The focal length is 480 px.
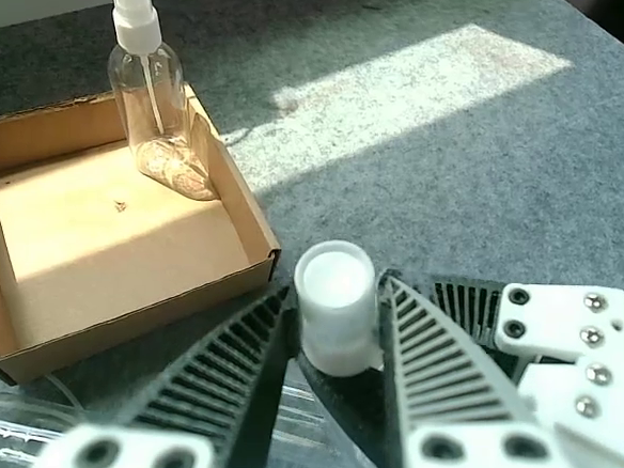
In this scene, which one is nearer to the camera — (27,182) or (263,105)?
(27,182)

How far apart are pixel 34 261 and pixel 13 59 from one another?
0.179 meters

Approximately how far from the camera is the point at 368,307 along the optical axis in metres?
0.126

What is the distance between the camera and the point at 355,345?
0.131 m

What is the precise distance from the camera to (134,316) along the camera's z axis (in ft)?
0.815

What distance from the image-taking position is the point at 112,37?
39.2 centimetres

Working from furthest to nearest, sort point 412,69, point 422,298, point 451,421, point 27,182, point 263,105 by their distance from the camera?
point 412,69 → point 263,105 → point 27,182 → point 422,298 → point 451,421

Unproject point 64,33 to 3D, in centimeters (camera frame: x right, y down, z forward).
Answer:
(-19.9, -16.1, 38.6)

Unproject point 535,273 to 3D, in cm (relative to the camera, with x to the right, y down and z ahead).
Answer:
(15.8, 2.8, 34.2)

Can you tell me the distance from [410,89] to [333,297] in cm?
33.4

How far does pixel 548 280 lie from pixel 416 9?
0.292m

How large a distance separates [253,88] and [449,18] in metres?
0.221

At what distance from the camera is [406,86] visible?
0.415 meters

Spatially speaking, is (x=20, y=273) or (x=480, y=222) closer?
(x=20, y=273)

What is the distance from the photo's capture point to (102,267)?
0.295 meters

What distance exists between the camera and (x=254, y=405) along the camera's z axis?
0.320ft

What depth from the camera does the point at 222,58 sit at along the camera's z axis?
39.9cm

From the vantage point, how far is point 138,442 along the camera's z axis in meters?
0.079

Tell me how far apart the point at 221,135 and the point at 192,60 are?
0.081 metres

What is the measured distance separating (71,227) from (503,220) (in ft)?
0.983

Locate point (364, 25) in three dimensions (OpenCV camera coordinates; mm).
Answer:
(49, -195, 447)

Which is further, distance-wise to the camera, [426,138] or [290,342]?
[426,138]

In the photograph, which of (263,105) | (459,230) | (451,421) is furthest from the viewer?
(263,105)
